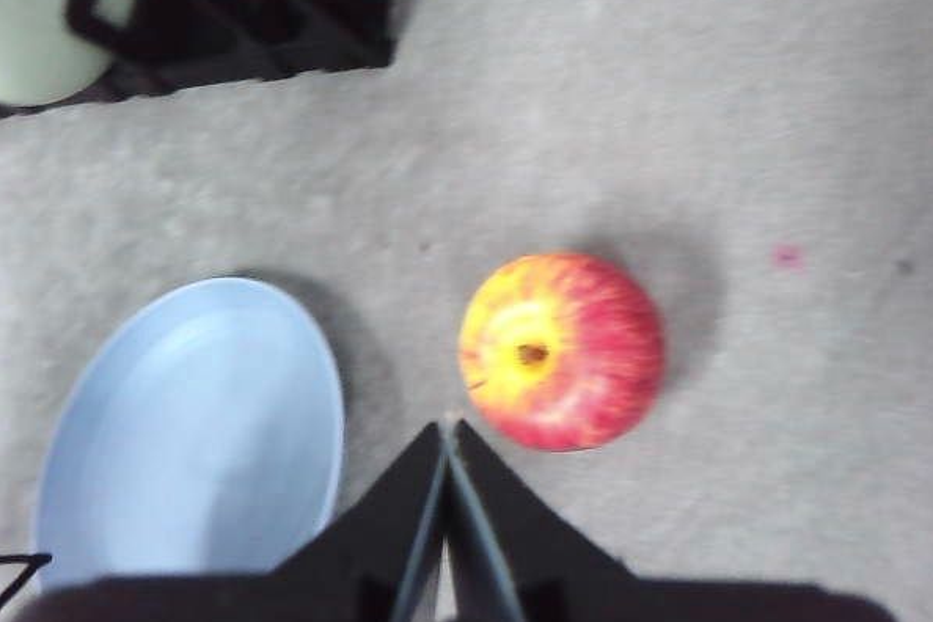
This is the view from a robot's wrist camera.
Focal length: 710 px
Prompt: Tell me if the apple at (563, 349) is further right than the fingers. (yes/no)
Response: yes

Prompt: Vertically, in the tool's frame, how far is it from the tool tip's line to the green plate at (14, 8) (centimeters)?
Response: 8.1 cm up

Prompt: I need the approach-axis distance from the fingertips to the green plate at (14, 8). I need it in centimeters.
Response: ~27.6 cm

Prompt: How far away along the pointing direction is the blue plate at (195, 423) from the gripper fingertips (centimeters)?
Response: ~23.8 cm

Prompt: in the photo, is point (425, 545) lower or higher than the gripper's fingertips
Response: lower

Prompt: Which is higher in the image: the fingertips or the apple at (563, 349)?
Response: the apple at (563, 349)

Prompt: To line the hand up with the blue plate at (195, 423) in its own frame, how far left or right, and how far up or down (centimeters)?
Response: 14.5 cm left / 13.9 cm down

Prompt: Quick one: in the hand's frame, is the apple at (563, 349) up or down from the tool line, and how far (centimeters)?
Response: 2.8 cm down

